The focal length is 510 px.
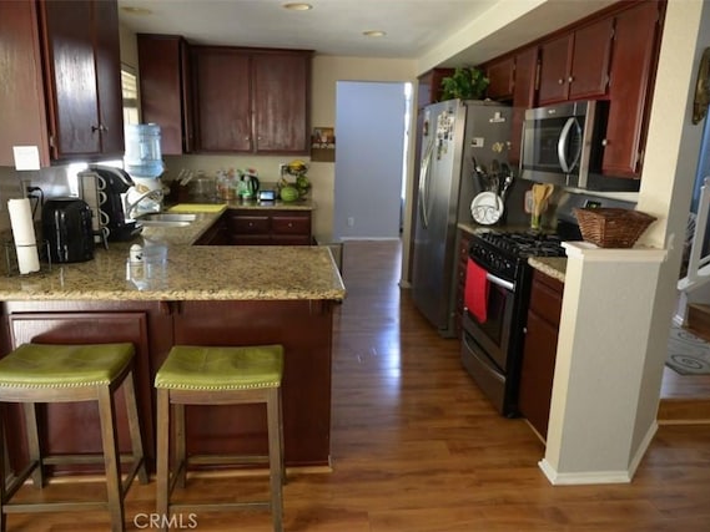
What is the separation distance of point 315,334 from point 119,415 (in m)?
0.90

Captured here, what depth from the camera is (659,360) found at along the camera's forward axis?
99.9 inches

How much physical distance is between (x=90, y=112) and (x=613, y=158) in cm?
244

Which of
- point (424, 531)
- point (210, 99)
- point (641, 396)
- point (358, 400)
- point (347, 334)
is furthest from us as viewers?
point (210, 99)

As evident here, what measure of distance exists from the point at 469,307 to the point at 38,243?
7.77 feet

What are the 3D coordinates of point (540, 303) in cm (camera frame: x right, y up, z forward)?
(92, -19, 255)

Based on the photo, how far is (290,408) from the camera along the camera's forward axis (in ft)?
7.38

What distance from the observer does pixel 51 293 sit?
1.83 m

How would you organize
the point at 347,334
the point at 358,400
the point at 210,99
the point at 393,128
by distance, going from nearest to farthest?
the point at 358,400, the point at 347,334, the point at 210,99, the point at 393,128

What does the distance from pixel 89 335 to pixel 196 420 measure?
0.57 meters

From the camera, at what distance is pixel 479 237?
3240mm

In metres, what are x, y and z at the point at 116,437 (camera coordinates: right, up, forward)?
(-0.86, -0.62, 1.82)

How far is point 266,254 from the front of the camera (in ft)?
8.23

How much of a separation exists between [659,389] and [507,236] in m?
1.16

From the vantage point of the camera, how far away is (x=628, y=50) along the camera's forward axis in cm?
243

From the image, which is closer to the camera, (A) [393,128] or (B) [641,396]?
(B) [641,396]

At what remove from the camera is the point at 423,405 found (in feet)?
9.71

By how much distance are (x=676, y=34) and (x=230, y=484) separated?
103 inches

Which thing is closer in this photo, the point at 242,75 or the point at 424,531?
the point at 424,531

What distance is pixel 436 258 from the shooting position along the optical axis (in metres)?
4.10

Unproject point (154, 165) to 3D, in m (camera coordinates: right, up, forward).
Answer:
(-1.67, 0.84, 4.24)

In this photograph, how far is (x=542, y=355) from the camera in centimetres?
253
